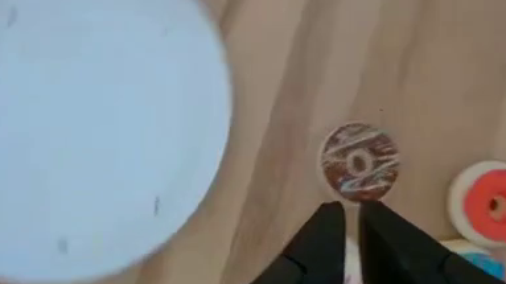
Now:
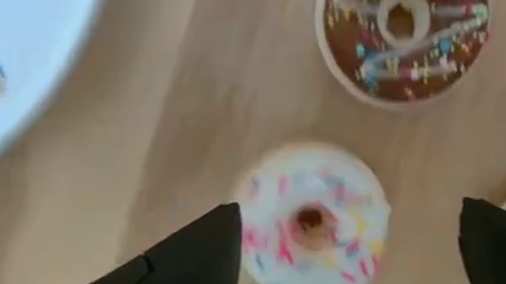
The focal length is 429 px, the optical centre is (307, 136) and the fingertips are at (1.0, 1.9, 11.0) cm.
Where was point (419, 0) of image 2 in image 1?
[365, 154]
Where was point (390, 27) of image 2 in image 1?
[354, 167]
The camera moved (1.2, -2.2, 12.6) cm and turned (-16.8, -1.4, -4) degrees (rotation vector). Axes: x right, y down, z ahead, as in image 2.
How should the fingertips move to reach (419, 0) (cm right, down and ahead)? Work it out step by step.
Same point in image 1: (365, 154)
Lens distortion: small
Without the rotation = (365, 154) rotated by (16.8, 1.4, 4) degrees = (381, 30)
Shift in x = 381 - 419 = -38 px
Pixels from centre = 381 - 307 = 74 px
Depth = (focal length * move right - pixels from centre * move ahead) / shift = (429 * 1.2 - 74 * 12.6) / (-38) = (514.8 - 932.4) / (-38) = -417.6 / (-38) = 11.0 cm
Right of the camera = (x - centre x) * depth / focal length = (419 - 307) * 11.0 / 429 = 2.9 cm
Down from the camera = (y - centre y) * depth / focal length = (0 - 136) * 11.0 / 429 = -3.5 cm
From the fingertips = (right, down, depth) - fingertips = (2.9, -3.5, 11.0) - (1.0, 1.9, 11.0) = (1.9, -5.4, 0.0) cm
Would closing now pinch that exact spot? no
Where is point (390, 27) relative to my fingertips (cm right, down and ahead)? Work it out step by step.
Same point in image 1: (354, 167)
Lens distortion: small
Without the rotation = (354, 167) rotated by (16.8, 1.4, 4) degrees = (368, 43)
Shift in x = 368 - 390 = -22 px
Pixels from centre = 368 - 307 = 61 px
Depth = (focal length * move right - pixels from centre * move ahead) / shift = (429 * 1.2 - 61 * 12.6) / (-22) = (514.8 - 768.6) / (-22) = -253.8 / (-22) = 11.5 cm
Right of the camera = (x - centre x) * depth / focal length = (390 - 307) * 11.5 / 429 = 2.2 cm
Down from the camera = (y - centre y) * depth / focal length = (27 - 136) * 11.5 / 429 = -2.9 cm
From the fingertips = (right, down, depth) - fingertips = (2.2, -2.9, 11.5) - (1.0, 1.9, 11.0) = (1.2, -4.8, 0.5) cm
Would closing now pinch that exact spot? no
